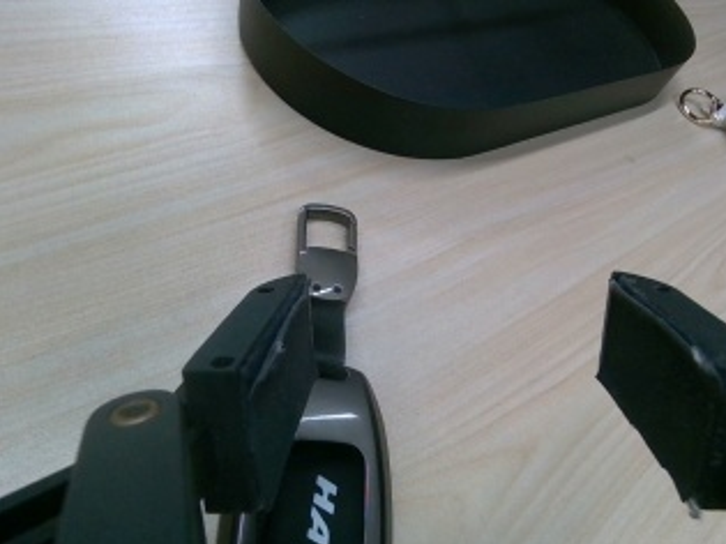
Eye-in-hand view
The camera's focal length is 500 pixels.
> Is the key clip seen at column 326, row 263 narrow enough to fit between fingers that open to 0.05 m?
Yes.
> What displacement of the key clip seen at column 326, row 263, in camera-frame left/right, up/down and forward/back, would make it coincide with the tray seen at column 429, row 77? (in metres) Roughly is fine.
0.04 to the right / 0.10 up / 0.09 forward
